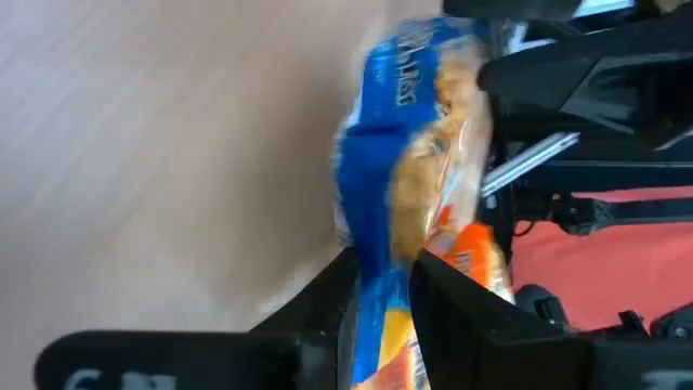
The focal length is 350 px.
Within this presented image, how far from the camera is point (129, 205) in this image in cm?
9.2

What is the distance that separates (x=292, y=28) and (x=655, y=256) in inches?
100.41

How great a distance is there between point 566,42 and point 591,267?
2385mm

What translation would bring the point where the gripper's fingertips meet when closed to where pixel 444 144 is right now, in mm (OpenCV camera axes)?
(20, -36, 0)

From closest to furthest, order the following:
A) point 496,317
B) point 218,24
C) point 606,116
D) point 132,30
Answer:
point 496,317, point 132,30, point 218,24, point 606,116

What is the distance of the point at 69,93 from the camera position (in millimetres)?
79

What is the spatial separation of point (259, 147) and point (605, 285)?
2426mm

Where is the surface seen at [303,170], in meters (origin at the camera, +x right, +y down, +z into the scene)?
(-0.020, -0.012, 0.156)

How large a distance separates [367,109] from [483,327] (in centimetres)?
7.5

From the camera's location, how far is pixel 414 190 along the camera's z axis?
99 millimetres

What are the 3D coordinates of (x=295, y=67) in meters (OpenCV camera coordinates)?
(-0.023, -0.055, 0.146)

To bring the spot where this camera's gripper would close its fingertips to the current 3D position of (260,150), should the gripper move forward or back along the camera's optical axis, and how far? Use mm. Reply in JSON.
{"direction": "forward", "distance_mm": 23}

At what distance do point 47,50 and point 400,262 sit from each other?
9.8 cm

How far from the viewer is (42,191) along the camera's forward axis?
7.6 cm

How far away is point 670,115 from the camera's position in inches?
5.13

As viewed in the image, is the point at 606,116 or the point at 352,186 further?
the point at 606,116

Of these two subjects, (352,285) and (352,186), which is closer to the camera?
(352,285)

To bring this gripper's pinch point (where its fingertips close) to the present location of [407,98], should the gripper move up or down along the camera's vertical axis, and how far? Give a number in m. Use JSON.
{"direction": "up", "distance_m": 0.051}

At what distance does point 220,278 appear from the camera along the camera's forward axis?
4.72 inches

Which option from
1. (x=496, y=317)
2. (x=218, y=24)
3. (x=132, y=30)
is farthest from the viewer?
(x=218, y=24)

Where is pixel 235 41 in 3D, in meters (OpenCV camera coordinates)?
(-0.039, -0.053, 0.119)

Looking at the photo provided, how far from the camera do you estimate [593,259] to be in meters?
2.051

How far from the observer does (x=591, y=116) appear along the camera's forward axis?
0.143 m

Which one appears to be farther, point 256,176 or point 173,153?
point 256,176

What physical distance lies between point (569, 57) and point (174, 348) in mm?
141

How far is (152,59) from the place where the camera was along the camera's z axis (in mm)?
95

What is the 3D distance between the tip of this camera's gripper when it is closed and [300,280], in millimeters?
61
